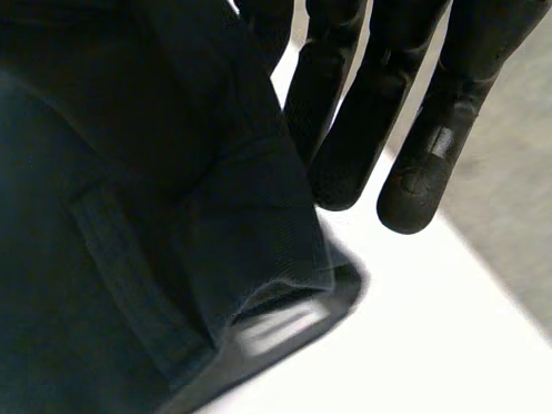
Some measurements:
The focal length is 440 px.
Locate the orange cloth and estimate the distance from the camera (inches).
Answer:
no orange cloth visible
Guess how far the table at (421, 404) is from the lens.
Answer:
13 in
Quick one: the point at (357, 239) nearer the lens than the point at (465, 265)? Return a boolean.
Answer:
true
